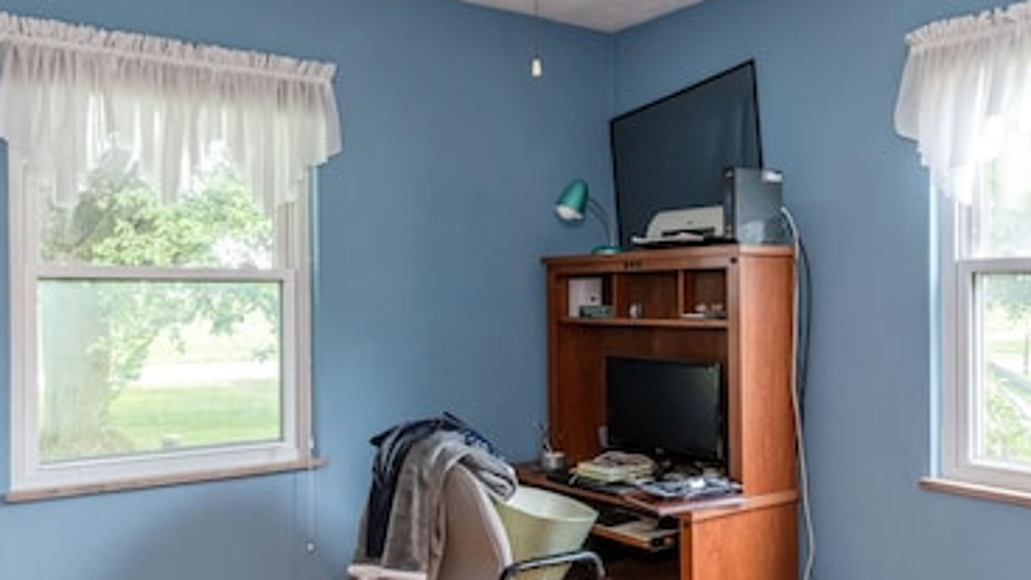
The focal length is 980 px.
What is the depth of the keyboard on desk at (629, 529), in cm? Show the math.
Opposite edges: (595, 520), (676, 539)
True span ≈ 26.8 cm
Span in the image = √((676 − 595)² + (539 − 520)²) = 83 px
Depth = focal length × true span ÷ span in the image = 980 × 26.8 ÷ 83 = 316.4 cm
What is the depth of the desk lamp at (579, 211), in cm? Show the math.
Opposite edges: (567, 183), (614, 253)
True span ≈ 31.7 cm
Span in the image = √((614 − 567)² + (253 − 183)²) = 84 px
Depth = focal length × true span ÷ span in the image = 980 × 31.7 ÷ 84 = 369.8 cm
